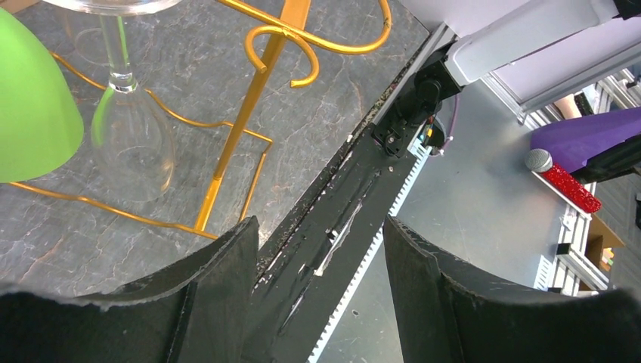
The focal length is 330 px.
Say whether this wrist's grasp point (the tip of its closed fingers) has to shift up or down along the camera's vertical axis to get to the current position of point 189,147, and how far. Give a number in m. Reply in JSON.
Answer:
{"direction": "up", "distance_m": 0.068}

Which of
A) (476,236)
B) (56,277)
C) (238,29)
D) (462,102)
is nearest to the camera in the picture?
(56,277)

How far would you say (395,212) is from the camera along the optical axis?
0.562 metres

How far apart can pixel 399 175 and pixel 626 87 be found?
103.4 cm

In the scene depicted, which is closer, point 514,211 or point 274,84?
point 274,84

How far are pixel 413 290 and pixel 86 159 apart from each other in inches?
17.19

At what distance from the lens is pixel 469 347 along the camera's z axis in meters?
0.062

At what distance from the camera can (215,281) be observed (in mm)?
88

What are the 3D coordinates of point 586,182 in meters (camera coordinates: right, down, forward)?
(0.623, -0.001, 0.774)

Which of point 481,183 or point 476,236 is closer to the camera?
point 476,236

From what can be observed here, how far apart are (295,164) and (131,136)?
30.9cm

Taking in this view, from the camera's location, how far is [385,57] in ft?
2.172

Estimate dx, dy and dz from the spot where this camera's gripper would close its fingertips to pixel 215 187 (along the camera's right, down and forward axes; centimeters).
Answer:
(-13.3, -1.2, 25.1)

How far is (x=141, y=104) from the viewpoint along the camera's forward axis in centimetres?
19.7

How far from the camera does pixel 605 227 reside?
1279 mm

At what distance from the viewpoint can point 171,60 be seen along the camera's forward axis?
18.57 inches

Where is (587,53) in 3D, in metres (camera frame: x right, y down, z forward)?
(0.542, -0.268, 0.670)

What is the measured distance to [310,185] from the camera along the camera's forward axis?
512 millimetres

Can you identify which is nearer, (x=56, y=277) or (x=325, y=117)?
(x=56, y=277)

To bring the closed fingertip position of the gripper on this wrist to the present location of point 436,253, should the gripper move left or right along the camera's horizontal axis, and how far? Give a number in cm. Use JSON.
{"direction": "right", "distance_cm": 3.5}

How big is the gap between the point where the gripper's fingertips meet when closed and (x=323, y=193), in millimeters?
366

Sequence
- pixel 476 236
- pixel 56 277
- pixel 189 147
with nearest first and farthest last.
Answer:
pixel 56 277, pixel 189 147, pixel 476 236

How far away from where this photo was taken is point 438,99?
1.732ft

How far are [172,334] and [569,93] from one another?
0.905 meters

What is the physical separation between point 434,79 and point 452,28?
36.9 centimetres

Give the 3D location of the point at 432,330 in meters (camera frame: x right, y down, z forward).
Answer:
(0.027, 0.037, 0.082)

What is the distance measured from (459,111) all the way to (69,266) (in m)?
0.719
